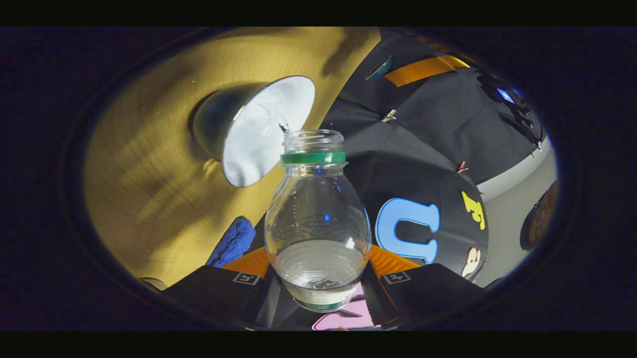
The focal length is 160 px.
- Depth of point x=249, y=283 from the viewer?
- Somewhere near 70 mm.
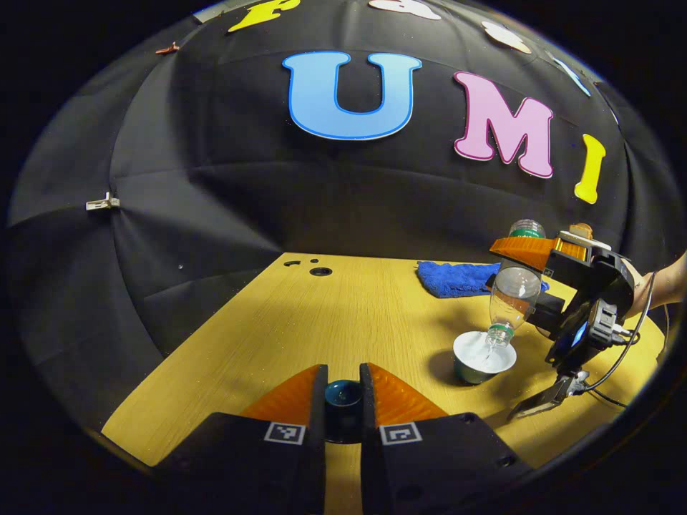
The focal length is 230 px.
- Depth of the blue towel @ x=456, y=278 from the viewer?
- Somewhere near 477 mm.
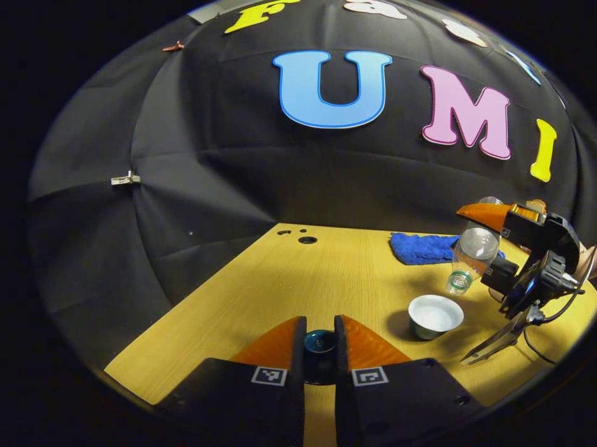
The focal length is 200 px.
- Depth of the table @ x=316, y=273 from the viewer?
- Somewhere near 407 mm.
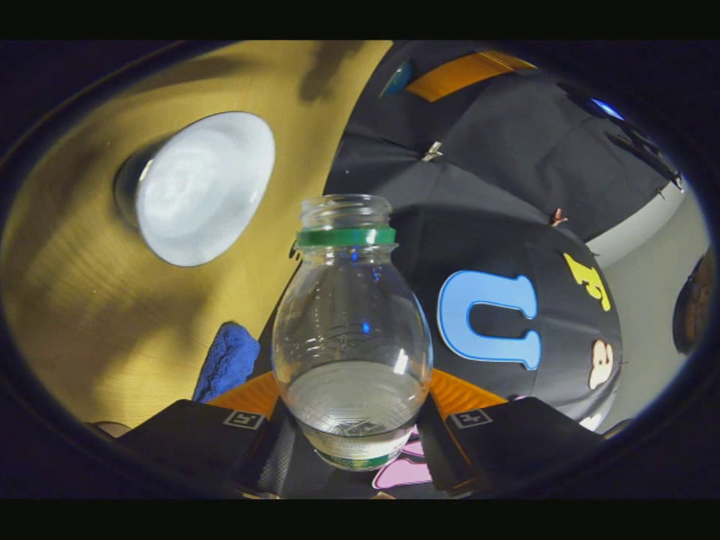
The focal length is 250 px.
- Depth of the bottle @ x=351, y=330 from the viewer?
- Somewhere near 81 mm.
